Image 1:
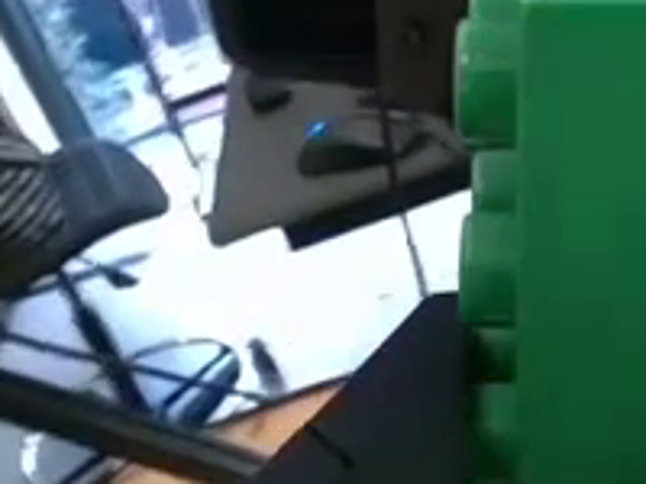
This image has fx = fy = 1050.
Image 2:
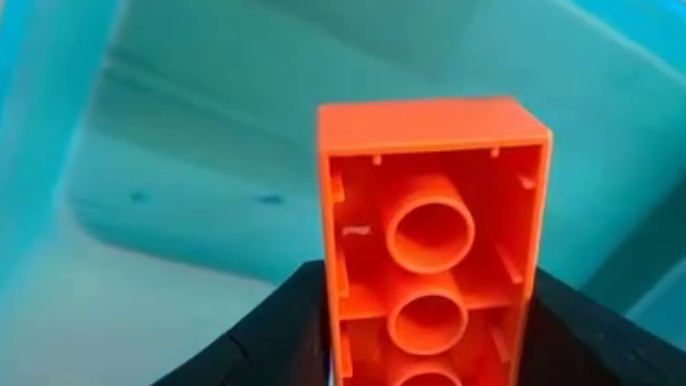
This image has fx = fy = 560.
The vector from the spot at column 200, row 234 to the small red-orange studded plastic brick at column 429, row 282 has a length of 3.4 inches.
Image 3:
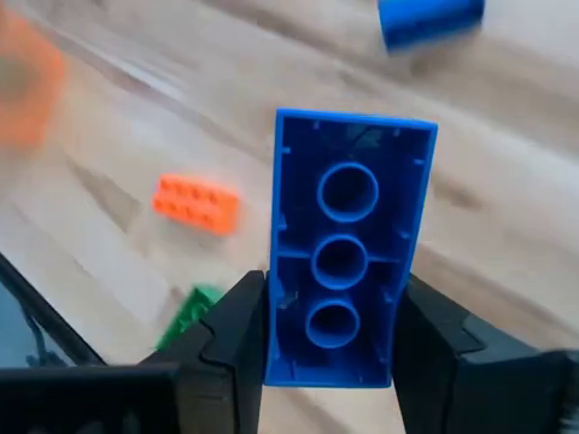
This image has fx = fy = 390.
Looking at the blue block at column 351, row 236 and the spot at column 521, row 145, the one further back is the spot at column 521, row 145.
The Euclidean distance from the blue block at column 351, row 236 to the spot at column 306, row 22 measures 11.0 inches.
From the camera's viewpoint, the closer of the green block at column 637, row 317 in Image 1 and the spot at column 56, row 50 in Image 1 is the green block at column 637, row 317 in Image 1.
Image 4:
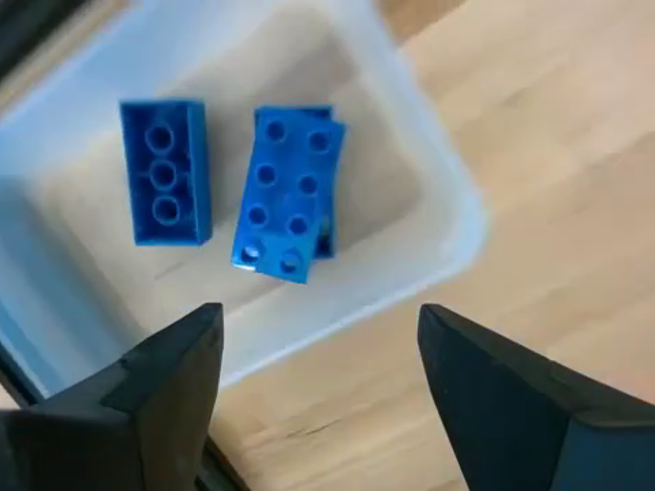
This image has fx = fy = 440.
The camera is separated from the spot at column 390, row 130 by 8.0 inches.
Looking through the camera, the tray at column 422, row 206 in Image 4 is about 8.3 inches away.
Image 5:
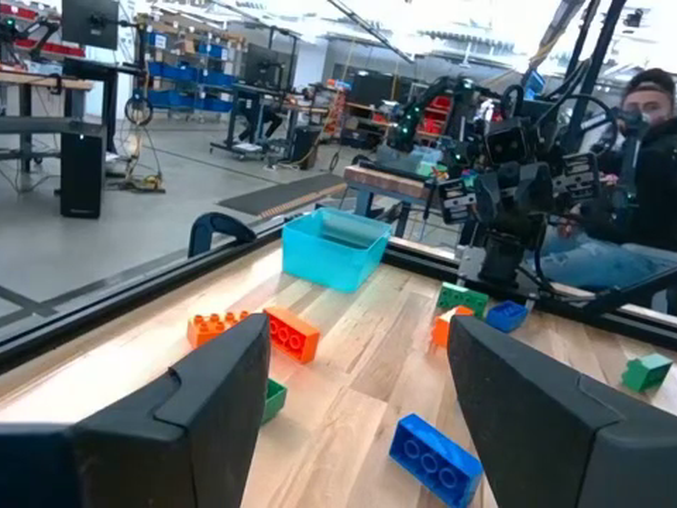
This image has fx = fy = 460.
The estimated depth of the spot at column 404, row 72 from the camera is 193.6 inches.
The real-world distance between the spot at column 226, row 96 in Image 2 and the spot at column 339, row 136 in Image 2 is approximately 2.3 inches.
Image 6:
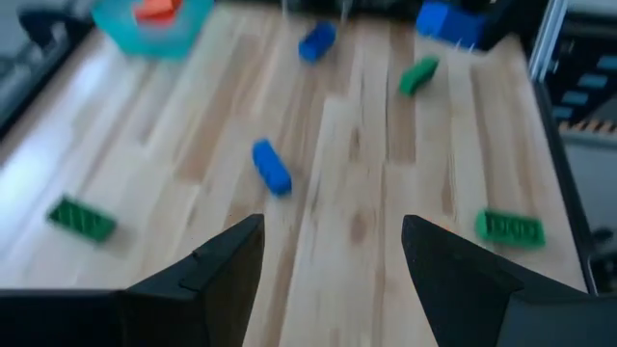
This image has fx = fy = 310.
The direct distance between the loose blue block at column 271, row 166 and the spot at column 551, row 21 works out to 19.2 inches.
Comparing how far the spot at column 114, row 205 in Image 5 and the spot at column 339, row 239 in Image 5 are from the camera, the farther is the spot at column 114, row 205 in Image 5.
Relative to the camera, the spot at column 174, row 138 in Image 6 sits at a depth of 16.6 inches.
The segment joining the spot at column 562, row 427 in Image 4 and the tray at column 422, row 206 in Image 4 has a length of 6.1 inches.
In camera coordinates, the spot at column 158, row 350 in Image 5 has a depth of 16.3 inches.
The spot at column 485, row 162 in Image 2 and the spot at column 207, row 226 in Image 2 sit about 3.6 inches from each other.
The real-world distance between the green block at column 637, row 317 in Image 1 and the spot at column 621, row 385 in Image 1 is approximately 0.2 inches.
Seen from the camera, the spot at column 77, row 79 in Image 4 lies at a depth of 7.3 inches.
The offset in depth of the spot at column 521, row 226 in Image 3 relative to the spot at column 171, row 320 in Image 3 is -3.1 inches.
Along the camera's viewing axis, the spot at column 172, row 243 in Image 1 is 88.7 inches out.
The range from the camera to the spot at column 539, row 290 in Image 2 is 3.4 inches.
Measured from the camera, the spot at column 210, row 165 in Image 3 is 12.9 inches away.
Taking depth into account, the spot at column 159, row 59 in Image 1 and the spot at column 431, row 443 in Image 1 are 128.0 inches apart.
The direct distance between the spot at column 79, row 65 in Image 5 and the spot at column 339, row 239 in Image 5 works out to 146.5 inches.
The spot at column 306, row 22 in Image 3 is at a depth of 12.4 inches.
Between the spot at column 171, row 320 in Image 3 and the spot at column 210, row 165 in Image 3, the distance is 5.2 inches.
